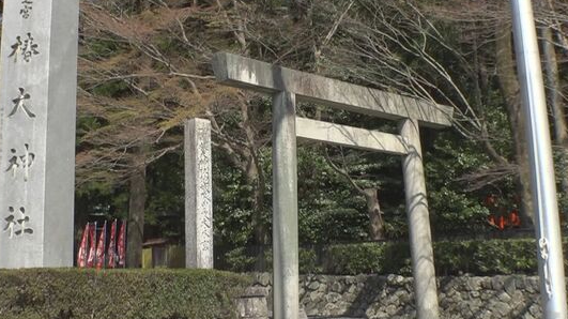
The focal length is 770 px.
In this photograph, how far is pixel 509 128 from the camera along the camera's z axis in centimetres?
1737

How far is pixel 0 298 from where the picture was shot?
7580 mm

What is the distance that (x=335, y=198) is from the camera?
1949 cm

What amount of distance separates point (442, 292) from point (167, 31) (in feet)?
26.0

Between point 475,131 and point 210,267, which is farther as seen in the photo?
point 475,131

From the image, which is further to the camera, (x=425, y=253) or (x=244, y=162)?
(x=244, y=162)

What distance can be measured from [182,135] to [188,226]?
7.83 metres

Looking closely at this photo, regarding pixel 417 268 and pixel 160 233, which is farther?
pixel 160 233

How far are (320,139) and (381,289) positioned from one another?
511 centimetres

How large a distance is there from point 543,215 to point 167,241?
1902 cm

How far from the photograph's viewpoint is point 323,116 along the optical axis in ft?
63.6

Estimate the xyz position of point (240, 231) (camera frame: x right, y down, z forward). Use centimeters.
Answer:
(-114, 187, 2011)

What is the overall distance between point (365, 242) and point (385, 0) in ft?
17.6

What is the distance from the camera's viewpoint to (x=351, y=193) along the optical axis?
63.6ft

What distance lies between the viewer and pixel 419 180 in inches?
564

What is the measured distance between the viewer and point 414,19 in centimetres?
1624

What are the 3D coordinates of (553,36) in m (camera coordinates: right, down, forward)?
(4.91, -2.25, 14.57)

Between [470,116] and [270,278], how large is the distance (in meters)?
5.61

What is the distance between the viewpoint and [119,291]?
728cm

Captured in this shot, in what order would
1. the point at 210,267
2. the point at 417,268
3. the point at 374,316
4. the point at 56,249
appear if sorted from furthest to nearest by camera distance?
the point at 374,316 → the point at 417,268 → the point at 210,267 → the point at 56,249

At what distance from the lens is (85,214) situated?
83.7 feet

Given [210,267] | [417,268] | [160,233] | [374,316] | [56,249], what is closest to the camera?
[56,249]

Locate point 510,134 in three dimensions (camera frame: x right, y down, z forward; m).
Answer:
(4.78, -0.54, 16.88)
